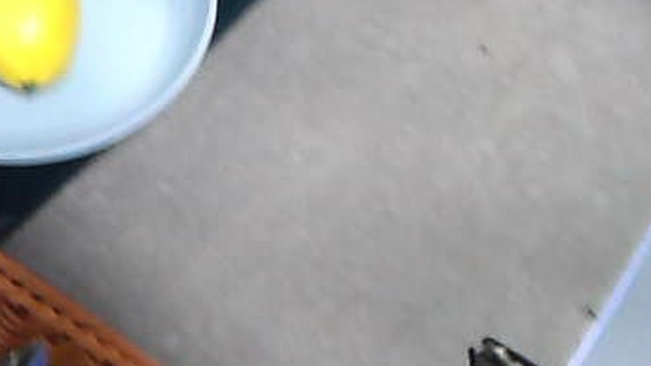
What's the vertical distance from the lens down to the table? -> 400 mm.
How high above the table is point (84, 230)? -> 0 mm.
